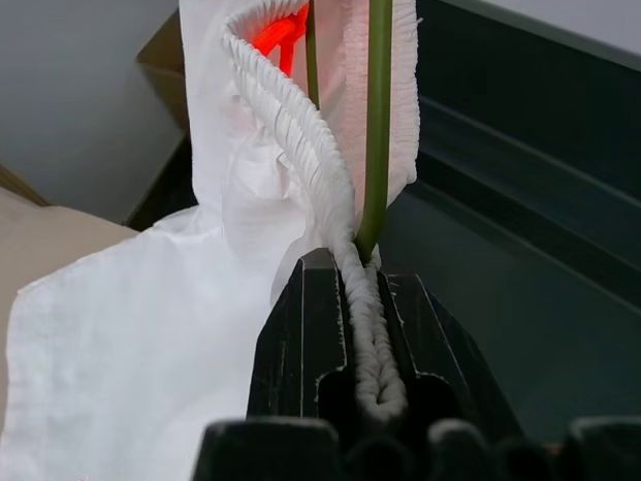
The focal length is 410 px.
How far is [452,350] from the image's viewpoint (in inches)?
2.50

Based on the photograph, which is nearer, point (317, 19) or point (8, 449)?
point (317, 19)

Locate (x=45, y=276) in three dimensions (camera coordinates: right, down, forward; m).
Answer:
(-0.225, 0.029, 0.330)

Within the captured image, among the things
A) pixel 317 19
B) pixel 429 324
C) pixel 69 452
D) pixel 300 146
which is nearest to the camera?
pixel 429 324

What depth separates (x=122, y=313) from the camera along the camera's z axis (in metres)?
0.304

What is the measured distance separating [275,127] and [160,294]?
0.762 feet

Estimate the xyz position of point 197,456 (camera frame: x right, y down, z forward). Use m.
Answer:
(-0.015, 0.026, 0.049)

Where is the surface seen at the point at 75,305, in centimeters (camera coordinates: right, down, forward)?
(-18.9, 5.0, 31.2)

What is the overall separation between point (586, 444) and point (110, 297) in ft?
1.072

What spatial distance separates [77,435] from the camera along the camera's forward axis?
10.41 inches

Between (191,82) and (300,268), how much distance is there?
0.450ft

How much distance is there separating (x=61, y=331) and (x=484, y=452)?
333 millimetres

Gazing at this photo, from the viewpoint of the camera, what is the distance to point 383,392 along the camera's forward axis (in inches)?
2.43

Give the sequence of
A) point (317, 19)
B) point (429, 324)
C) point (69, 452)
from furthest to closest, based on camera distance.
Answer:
point (69, 452)
point (317, 19)
point (429, 324)

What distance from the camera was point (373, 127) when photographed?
80 mm

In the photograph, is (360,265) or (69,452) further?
(69,452)

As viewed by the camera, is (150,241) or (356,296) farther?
(150,241)

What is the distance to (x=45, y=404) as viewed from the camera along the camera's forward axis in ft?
0.908

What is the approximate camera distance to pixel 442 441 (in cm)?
5.3

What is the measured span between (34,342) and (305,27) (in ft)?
1.001

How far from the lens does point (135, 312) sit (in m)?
0.303

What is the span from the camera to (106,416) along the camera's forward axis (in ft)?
0.880
